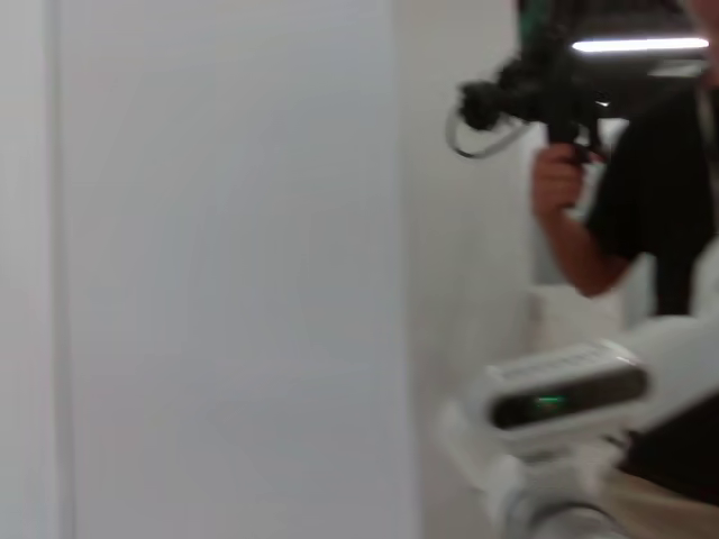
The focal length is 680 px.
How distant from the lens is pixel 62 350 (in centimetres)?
77.5

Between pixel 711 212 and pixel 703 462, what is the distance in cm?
33.3

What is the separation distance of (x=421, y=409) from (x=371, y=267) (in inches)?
27.78

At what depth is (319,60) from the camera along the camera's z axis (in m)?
0.80

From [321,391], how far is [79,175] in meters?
0.37

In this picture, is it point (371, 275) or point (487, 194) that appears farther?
point (487, 194)

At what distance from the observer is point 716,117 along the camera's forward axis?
910mm

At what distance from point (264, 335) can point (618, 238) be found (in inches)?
22.23

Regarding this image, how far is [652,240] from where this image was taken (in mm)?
979

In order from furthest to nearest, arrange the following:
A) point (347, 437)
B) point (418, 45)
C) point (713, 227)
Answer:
point (418, 45) > point (713, 227) > point (347, 437)

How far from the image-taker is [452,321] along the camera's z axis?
1509 mm

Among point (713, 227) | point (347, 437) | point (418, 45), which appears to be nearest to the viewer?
point (347, 437)

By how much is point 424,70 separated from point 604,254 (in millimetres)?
672

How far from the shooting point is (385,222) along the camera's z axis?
786 mm

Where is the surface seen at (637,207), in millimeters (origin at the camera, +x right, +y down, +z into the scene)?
(412, -95, 997)

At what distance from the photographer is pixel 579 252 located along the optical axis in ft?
3.35

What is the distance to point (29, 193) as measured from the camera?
0.76 metres

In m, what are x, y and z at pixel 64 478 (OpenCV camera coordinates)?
(-0.317, 0.228, 0.763)

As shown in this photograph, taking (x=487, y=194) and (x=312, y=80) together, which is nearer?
(x=312, y=80)

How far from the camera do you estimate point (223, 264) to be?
0.78m

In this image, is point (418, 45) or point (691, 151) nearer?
point (691, 151)

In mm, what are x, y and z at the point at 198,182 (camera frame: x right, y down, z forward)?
(-177, -104, 789)

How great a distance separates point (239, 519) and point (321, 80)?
50.5 cm
